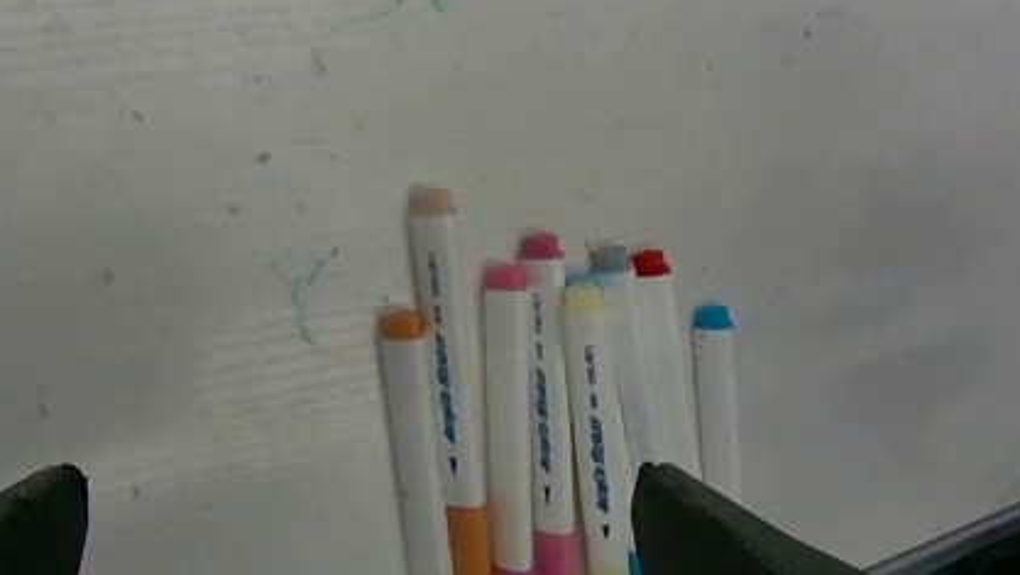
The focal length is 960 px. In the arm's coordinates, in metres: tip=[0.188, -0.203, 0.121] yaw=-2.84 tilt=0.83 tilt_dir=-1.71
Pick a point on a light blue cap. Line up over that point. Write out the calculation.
Light blue cap: pixel (710, 314)
Spot straight below the gripper: (204, 380)
Error right in the image ≈ 0.171 m
Error up in the image ≈ 0.011 m
Image right, in the arm's axes = (cos(yaw), sin(yaw)) = (cos(-2.84), sin(-2.84)) = (-0.955, -0.297)
Image up, in the arm's axes = (-sin(yaw), cos(yaw)) = (0.297, -0.955)
Move = error right · image right + error up · image up = 0.171 · (-0.955, -0.297) + 0.011 · (0.297, -0.955) = (-0.160, -0.061) m
New position = tip + move = (0.188, -0.203) + (-0.160, -0.061) = (0.028, -0.264) m
Distance to move = √((-0.160)² + (-0.061)²) = 0.171 m
Lined up already (within 0.02 m)? 0.171 ≥ 0.02, so no
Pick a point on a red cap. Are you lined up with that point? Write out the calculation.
Red cap: pixel (649, 263)
Spot straight below the gripper: (204, 380)
Error right in the image ≈ 0.140 m
Error up in the image ≈ 0.029 m
Image right, in the arm's axes = (cos(yaw), sin(yaw)) = (cos(-2.84), sin(-2.84)) = (-0.955, -0.297)
Image up, in the arm's axes = (-sin(yaw), cos(yaw)) = (0.297, -0.955)
Move = error right · image right + error up · image up = 0.140 · (-0.955, -0.297) + 0.029 · (0.297, -0.955) = (-0.125, -0.069) m
New position = tip + move = (0.188, -0.203) + (-0.125, -0.069) = (0.063, -0.272) m
Distance to move = √((-0.125)² + (-0.069)²) = 0.143 m
Lined up (within 0.02 m)? 0.143 ≥ 0.02, so no
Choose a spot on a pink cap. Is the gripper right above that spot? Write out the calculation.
Pink cap: pixel (510, 277)
Spot straight below the gripper: (204, 380)
Error right in the image ≈ 0.090 m
Error up in the image ≈ 0.026 m
Image right, in the arm's axes = (cos(yaw), sin(yaw)) = (cos(-2.84), sin(-2.84)) = (-0.955, -0.297)
Image up, in the arm's axes = (-sin(yaw), cos(yaw)) = (0.297, -0.955)
Move = error right · image right + error up · image up = 0.090 · (-0.955, -0.297) + 0.026 · (0.297, -0.955) = (-0.078, -0.052) m
New position = tip + move = (0.188, -0.203) + (-0.078, -0.052) = (0.110, -0.255) m
Distance to move = √((-0.078)² + (-0.052)²) = 0.094 m
Lined up (within 0.02 m)? 0.094 ≥ 0.02, so no
